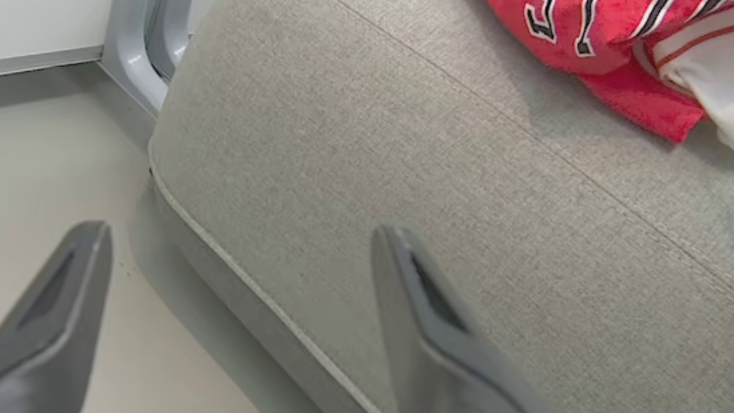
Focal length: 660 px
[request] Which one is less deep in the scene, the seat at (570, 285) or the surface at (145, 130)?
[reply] It looks like the seat at (570, 285) is nearer.
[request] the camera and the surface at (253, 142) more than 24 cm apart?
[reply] Yep
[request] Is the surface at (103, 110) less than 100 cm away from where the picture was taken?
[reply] Yep
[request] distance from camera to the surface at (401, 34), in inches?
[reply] 17.0 in, roughly.
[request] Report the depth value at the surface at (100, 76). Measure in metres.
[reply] It's about 0.795 m away.
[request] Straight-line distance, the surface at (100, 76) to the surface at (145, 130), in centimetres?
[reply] I'd say 11.0 cm.
